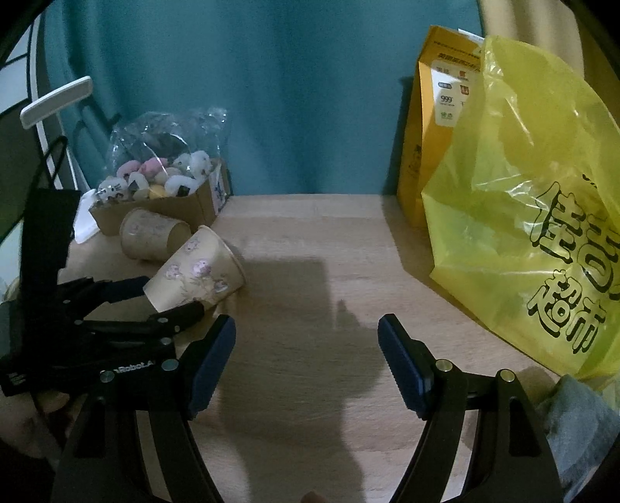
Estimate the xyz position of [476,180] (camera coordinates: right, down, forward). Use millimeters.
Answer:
(137, -60, 151)

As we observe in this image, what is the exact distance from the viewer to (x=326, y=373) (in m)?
0.166

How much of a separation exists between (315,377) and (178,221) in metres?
0.229

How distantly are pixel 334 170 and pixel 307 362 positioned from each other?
0.927 ft

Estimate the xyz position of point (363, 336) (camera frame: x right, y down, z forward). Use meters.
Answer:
(0.047, 0.069, 0.188)

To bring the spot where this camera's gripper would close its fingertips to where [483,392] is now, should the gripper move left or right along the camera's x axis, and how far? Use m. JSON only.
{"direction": "right", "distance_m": 0.062}

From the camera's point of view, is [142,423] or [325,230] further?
[325,230]

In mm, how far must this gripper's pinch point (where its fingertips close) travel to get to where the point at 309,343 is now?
69

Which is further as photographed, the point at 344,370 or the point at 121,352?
the point at 344,370

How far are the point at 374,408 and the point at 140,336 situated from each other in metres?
0.160

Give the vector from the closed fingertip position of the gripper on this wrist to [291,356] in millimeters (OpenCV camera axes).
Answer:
(-14, 45, 50)

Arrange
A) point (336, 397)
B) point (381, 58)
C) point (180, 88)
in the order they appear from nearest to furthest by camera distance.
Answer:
point (336, 397), point (381, 58), point (180, 88)

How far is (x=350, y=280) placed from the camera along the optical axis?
237mm

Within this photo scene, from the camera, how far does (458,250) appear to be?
0.585ft

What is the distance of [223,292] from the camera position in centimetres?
20.2

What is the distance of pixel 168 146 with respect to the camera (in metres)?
0.290

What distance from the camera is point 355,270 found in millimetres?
247

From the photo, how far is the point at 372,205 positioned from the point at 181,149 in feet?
0.992

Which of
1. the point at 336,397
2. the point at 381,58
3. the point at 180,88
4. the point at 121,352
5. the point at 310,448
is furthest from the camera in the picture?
the point at 180,88

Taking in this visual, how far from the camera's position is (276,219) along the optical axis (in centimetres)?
33.2

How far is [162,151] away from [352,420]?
40.3cm

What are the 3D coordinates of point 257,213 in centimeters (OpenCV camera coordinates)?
(-7.4, -6.0, 34.7)

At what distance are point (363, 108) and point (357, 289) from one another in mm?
232

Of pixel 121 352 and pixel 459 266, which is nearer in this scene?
pixel 121 352

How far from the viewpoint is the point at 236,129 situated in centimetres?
33.5

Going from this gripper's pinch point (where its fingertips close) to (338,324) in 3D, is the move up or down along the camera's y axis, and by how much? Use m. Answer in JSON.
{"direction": "down", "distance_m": 0.025}

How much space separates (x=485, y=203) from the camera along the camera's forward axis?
0.508ft
